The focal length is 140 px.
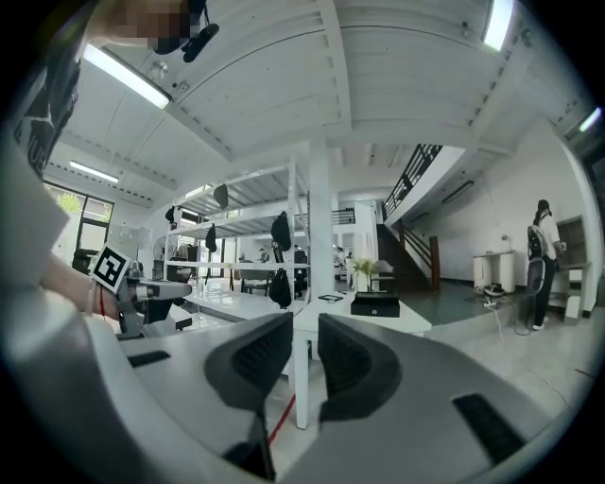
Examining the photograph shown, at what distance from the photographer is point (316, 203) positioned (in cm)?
149.0

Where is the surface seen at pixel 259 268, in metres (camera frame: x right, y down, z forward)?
(-0.349, 0.191, 1.057)

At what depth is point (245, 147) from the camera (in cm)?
200.9

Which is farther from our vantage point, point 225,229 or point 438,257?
point 438,257

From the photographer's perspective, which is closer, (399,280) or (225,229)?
(225,229)

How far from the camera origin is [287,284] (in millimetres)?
950

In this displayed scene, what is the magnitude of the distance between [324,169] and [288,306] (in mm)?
1452

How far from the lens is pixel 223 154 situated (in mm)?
1902

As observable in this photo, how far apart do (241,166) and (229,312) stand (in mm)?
2160

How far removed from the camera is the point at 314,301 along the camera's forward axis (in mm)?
973

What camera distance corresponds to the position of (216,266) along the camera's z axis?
1.192m

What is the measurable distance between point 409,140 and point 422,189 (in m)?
2.094

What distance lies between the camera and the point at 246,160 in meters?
1.959

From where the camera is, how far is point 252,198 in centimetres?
173.8

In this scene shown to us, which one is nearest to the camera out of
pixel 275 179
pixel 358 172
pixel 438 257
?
pixel 275 179

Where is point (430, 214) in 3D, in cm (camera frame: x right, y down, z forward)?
(407.9, -97.4, 370.7)

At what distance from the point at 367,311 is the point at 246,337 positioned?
0.704 m

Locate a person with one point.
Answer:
(542, 266)
